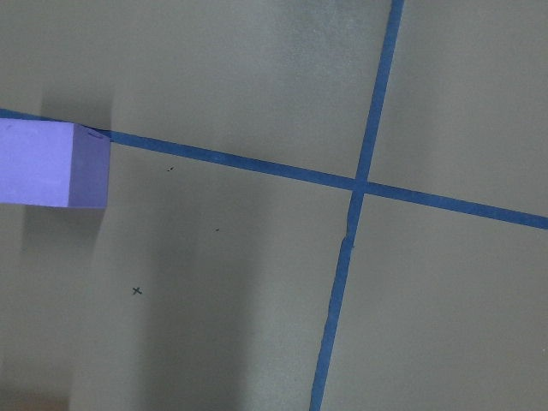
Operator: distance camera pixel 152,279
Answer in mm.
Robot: 334 millimeters
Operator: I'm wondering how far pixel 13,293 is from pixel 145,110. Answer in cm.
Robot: 19.1 centimeters
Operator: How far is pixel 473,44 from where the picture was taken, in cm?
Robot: 33.2 centimeters
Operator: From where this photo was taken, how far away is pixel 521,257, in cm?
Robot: 33.0 centimeters
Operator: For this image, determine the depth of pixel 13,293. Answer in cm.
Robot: 33.5 centimeters
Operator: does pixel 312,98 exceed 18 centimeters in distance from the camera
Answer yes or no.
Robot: yes
